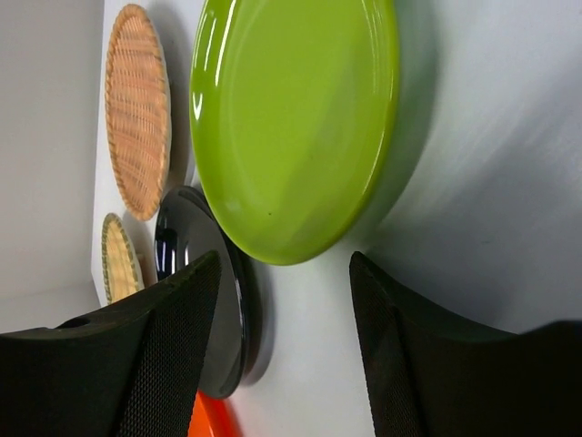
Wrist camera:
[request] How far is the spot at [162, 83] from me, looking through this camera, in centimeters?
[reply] Roughly 24.2 cm.
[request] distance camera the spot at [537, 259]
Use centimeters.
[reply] Depth: 9.9 cm.
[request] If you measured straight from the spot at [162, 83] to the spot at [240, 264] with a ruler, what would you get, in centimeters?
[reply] Approximately 13.7 cm.
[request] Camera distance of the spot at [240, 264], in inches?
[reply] Estimated at 8.2 in.
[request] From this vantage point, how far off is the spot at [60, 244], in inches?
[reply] Maybe 25.6 in.
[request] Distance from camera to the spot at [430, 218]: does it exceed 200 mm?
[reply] no
